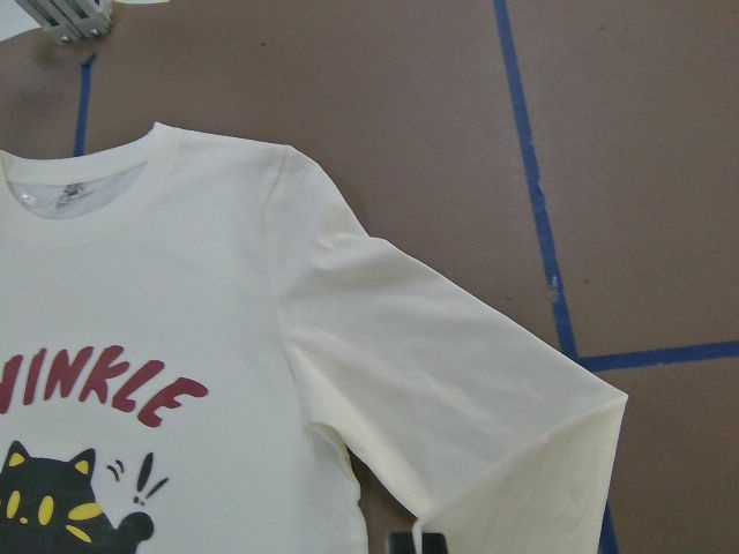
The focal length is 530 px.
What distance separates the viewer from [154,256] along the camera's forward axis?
0.449 m

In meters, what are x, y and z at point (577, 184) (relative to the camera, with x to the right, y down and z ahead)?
(0.154, -0.068, 0.398)

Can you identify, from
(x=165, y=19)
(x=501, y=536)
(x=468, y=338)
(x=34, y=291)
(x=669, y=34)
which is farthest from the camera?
(x=165, y=19)

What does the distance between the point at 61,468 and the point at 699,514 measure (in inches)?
17.44

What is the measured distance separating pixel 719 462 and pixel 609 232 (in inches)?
6.38

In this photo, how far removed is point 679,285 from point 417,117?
0.234m

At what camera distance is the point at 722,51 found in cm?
40.7

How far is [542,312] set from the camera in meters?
0.375

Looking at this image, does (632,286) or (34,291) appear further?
(34,291)

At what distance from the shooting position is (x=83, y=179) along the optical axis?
0.489 metres

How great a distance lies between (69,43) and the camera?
1.779ft

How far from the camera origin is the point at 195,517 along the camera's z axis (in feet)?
1.232

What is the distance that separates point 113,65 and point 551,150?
1.391ft

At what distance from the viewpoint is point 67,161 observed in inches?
19.69

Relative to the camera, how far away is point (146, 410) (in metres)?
0.407

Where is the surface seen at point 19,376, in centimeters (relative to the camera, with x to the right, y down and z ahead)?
(-29.0, 8.4, 43.8)

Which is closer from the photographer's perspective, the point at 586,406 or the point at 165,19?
the point at 586,406

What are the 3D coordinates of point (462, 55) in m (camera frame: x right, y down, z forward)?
(0.077, -0.185, 0.451)

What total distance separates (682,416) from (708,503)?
52 millimetres

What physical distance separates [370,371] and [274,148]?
20.9cm

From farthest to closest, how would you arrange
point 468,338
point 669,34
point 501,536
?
point 669,34
point 468,338
point 501,536

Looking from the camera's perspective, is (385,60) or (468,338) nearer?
(468,338)

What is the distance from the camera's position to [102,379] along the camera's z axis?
0.422m
